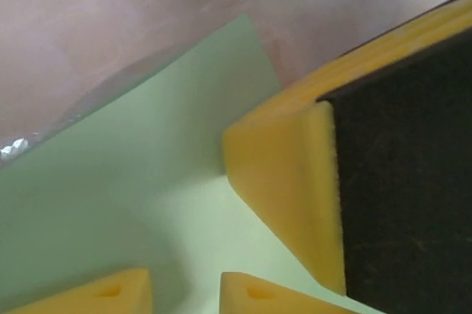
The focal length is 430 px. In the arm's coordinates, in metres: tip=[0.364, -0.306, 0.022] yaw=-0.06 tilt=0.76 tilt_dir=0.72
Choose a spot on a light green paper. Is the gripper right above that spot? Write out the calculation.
Light green paper: pixel (126, 189)
Spot straight below the gripper: (168, 284)
Error right in the image ≈ -0.011 m
Error up in the image ≈ 0.022 m
Image right, in the arm's axes = (cos(yaw), sin(yaw)) = (cos(-0.06), sin(-0.06)) = (0.998, -0.060)
Image up, in the arm's axes = (-sin(yaw), cos(yaw)) = (0.060, 0.998)
Move = error right × image right + error up × image up = -0.011 × (0.998, -0.060) + 0.022 × (0.060, 0.998) = (-0.010, 0.023) m
Goal = tip + move = (0.364, -0.306) + (-0.010, 0.023) = (0.354, -0.283) m
Distance to move = √((-0.010)² + 0.023²) = 0.025 m
Lined up (within 0.02 m)? 0.025 ≥ 0.02, so no
